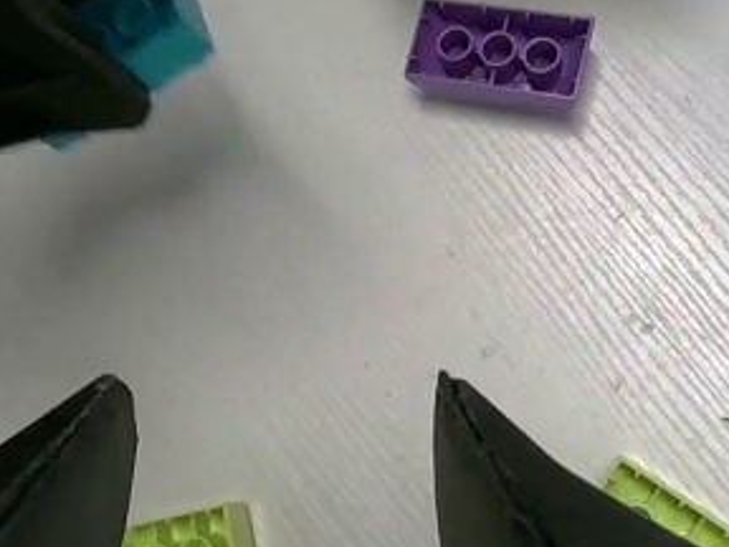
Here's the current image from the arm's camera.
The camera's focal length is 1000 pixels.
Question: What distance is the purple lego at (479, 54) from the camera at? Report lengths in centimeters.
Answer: around 36.2 centimetres

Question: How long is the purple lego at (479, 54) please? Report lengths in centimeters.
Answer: around 6.3 centimetres

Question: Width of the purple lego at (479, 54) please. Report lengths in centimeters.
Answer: around 3.6 centimetres

